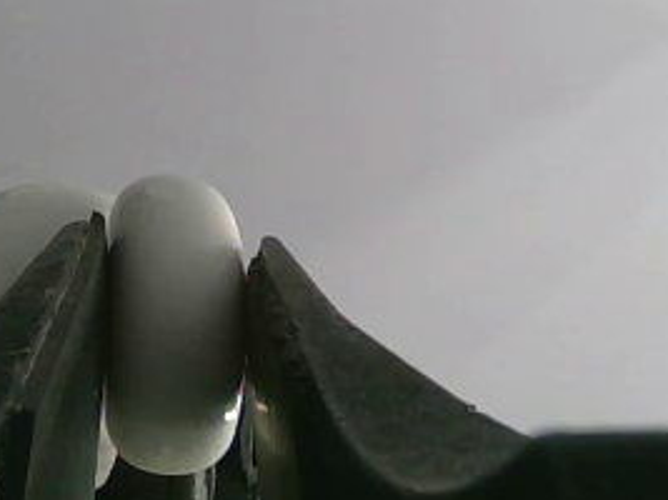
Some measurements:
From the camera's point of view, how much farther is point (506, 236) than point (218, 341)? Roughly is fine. Approximately 28 inches.
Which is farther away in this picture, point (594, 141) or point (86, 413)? Point (594, 141).
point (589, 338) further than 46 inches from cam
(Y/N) N.
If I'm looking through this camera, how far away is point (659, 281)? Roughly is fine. Approximately 35 inches.
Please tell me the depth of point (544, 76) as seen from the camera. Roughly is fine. Approximately 32 inches.
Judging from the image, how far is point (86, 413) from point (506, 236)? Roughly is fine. Approximately 29 inches.
